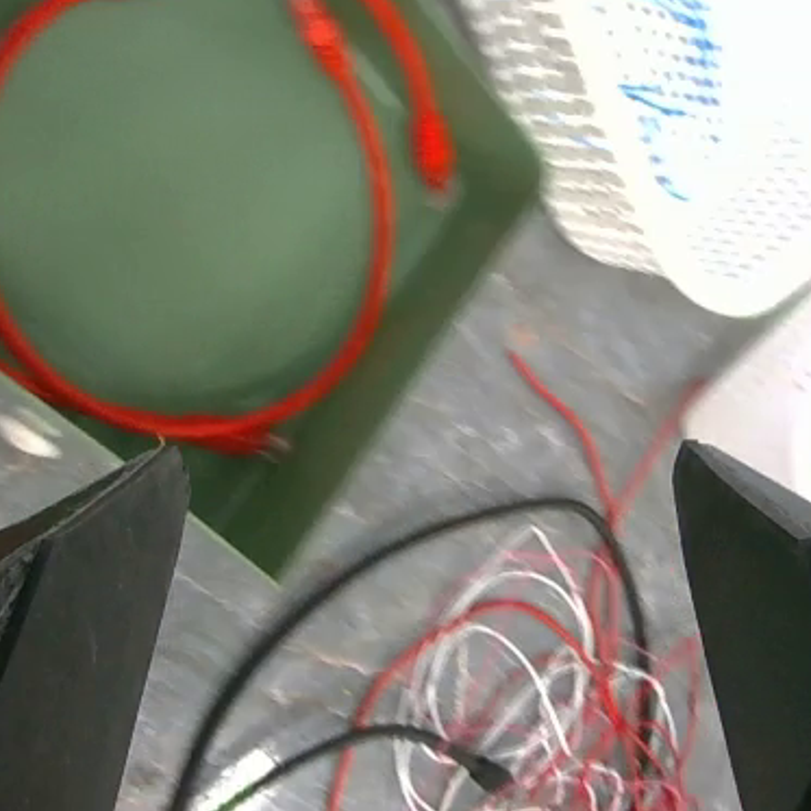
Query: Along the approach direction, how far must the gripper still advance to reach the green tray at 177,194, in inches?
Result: 6.6
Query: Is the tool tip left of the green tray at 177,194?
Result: no
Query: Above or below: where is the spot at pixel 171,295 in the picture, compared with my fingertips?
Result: above
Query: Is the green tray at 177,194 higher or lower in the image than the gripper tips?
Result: higher
